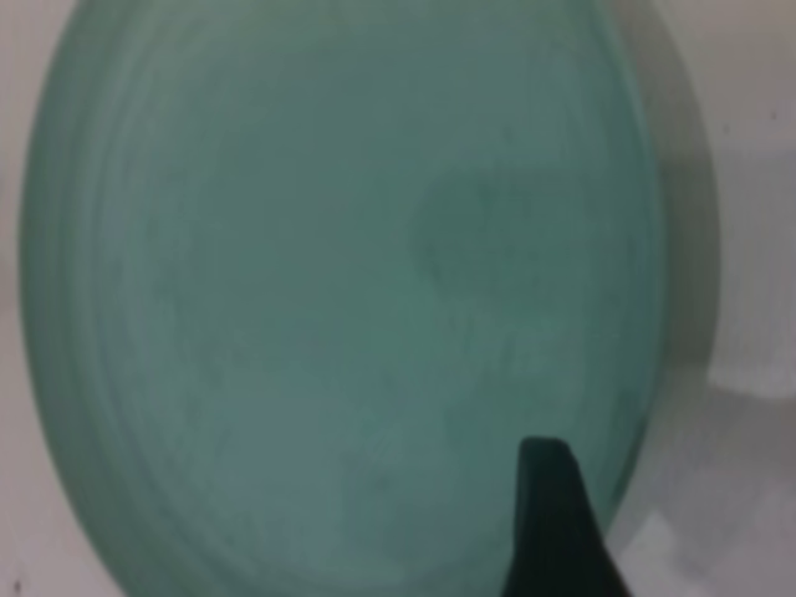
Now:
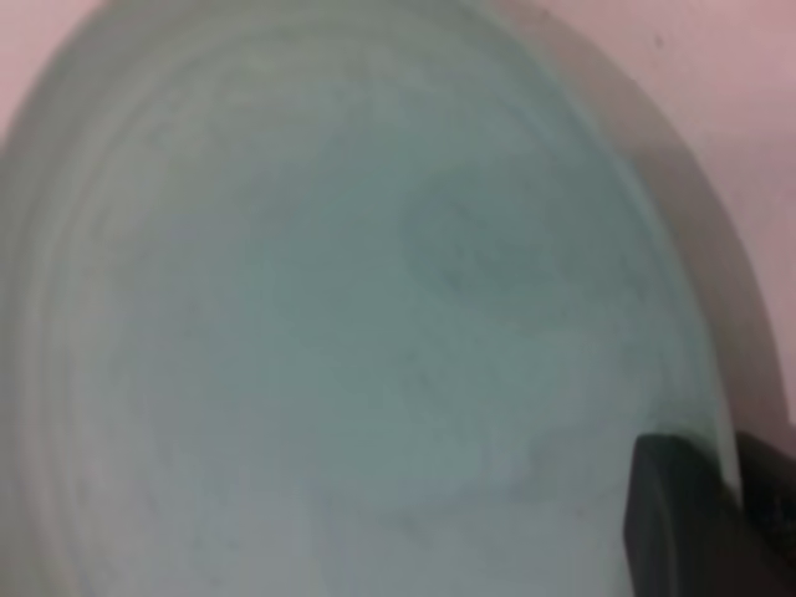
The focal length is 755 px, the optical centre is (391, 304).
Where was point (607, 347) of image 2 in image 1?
[483, 309]
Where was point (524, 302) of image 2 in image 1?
[423, 276]
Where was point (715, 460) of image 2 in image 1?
on the gripper
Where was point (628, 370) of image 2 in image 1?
[498, 327]
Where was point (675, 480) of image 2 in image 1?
on the gripper
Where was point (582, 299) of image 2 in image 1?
[465, 272]
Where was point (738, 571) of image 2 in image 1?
on the gripper
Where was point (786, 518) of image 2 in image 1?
on the gripper
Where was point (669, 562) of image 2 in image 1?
on the gripper
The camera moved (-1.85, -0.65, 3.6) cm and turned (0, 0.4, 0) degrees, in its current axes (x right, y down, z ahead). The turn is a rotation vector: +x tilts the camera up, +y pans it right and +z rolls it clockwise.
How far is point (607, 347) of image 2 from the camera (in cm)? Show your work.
Match in image 1: (483, 309)
Lens distortion: small
Corrected for the turn = (483, 309) rotated by (0, -0.4, 0) degrees = (478, 309)
Parallax in x = 478 - 607 = -129 px
Pixels from centre = 478 - 391 = 87 px
Depth = (focal length * move right - pixels from centre * move ahead) / parallax = (755 * (-1.85) - 87 * 3.6) / (-129) = (-1396.75 - 313.2) / (-129) = -1709.95 / (-129) = 13.3 cm
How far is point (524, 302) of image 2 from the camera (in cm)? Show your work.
Match in image 1: (423, 276)
Lens distortion: small
Corrected for the turn = (423, 276) rotated by (0, -0.4, 0) degrees = (418, 276)
Parallax in x = 418 - 524 = -106 px
Pixels from centre = 418 - 391 = 27 px
Depth = (focal length * move right - pixels from centre * move ahead) / parallax = (755 * (-1.85) - 27 * 3.6) / (-106) = (-1396.75 - 97.2) / (-106) = -1493.95 / (-106) = 14.1 cm
